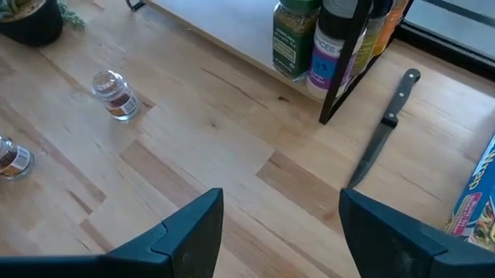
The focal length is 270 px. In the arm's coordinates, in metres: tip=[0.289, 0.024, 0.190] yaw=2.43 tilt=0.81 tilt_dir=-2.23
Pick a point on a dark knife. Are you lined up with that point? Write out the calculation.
Dark knife: pixel (412, 76)
Spot straight below the gripper: (277, 252)
Offset right in the picture ≈ 0.198 m
Offset up in the picture ≈ 0.234 m
Picture right, in the arm's axes = (cos(yaw), sin(yaw)) = (cos(2.43), sin(2.43)) = (-0.757, 0.653)
Picture up, in the arm's axes = (-sin(yaw), cos(yaw)) = (-0.653, -0.757)
Move = offset right * picture right + offset up * picture up = 0.198 * (-0.757, 0.653) + 0.234 * (-0.653, -0.757) = (-0.303, -0.048) m
Goal = tip + move = (0.289, 0.024) + (-0.303, -0.048) = (-0.014, -0.024) m
Distance to move = sqrt((-0.303)^2 + (-0.048)^2) = 0.307 m
Lined up (within 0.02 m)? 0.307 >= 0.02, so no
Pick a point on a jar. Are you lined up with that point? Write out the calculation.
Jar: pixel (112, 92)
Spot straight below the gripper: (277, 252)
Offset right in the picture ≈ -0.200 m
Offset up in the picture ≈ 0.183 m
Picture right, in the arm's axes = (cos(yaw), sin(yaw)) = (cos(2.43), sin(2.43)) = (-0.757, 0.653)
Picture up, in the arm's axes = (-sin(yaw), cos(yaw)) = (-0.653, -0.757)
Move = offset right * picture right + offset up * picture up = -0.200 * (-0.757, 0.653) + 0.183 * (-0.653, -0.757) = (0.032, -0.269) m
Goal = tip + move = (0.289, 0.024) + (0.032, -0.269) = (0.321, -0.245) m
Distance to move = sqrt(0.032^2 + (-0.269)^2) = 0.271 m
Lined up (within 0.02 m)? 0.271 >= 0.02, so no
